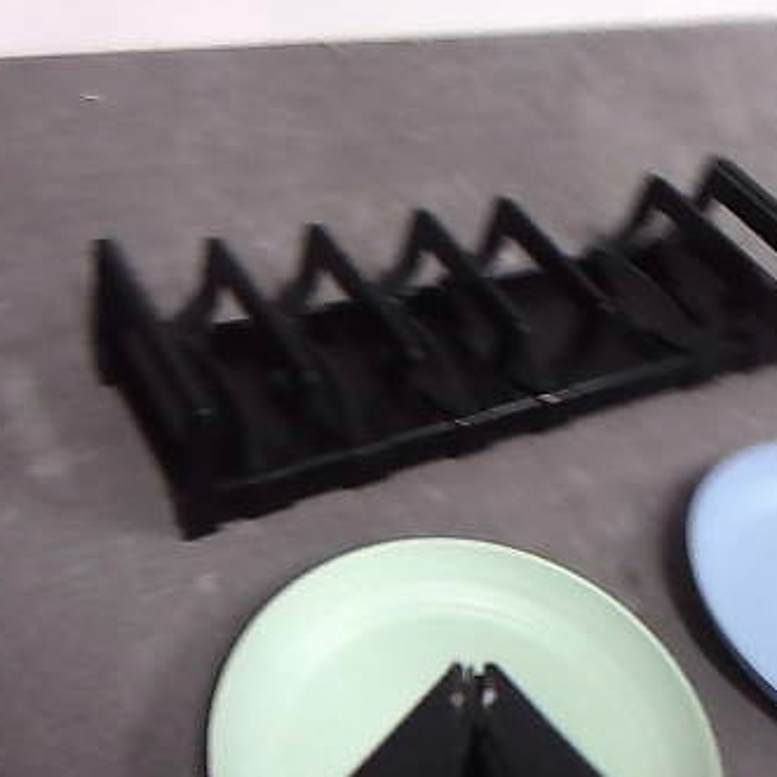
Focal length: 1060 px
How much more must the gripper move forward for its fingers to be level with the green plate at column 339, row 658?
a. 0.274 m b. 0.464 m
a. 0.274 m

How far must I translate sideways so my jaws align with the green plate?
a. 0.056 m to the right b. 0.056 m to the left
b. 0.056 m to the left

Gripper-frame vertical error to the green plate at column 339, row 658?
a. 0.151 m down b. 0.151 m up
a. 0.151 m down

